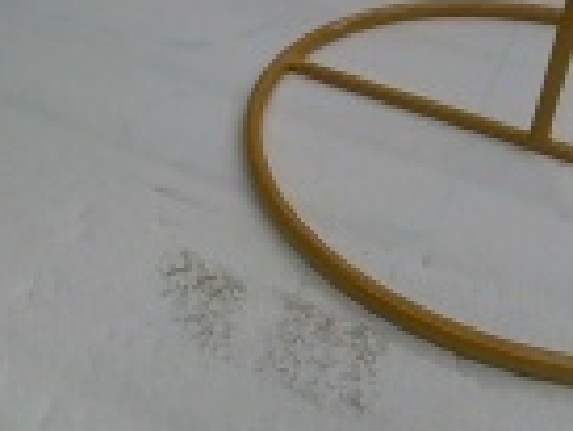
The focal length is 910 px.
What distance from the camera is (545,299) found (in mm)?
207

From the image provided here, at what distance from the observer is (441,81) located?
27.3cm

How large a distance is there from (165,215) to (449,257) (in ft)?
0.220

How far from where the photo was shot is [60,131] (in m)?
0.240

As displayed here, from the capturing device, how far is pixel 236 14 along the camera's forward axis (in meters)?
0.297

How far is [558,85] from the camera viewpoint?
0.235 meters

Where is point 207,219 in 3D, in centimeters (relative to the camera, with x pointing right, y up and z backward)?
(-1.9, -0.1, -21.8)

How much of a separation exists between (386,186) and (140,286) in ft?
0.229

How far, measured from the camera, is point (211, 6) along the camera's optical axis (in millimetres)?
301

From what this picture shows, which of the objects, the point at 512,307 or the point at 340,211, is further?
the point at 340,211

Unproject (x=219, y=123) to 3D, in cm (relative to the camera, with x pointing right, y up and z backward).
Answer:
(-1.9, 2.6, -24.9)

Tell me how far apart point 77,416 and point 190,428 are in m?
0.021

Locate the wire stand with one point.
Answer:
(512, 345)

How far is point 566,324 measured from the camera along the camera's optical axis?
0.201 metres

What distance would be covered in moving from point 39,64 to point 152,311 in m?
0.105

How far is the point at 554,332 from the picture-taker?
19.9cm

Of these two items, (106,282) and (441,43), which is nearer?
(106,282)

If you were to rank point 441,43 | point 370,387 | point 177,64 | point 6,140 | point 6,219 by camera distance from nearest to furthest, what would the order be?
point 370,387
point 6,219
point 6,140
point 177,64
point 441,43
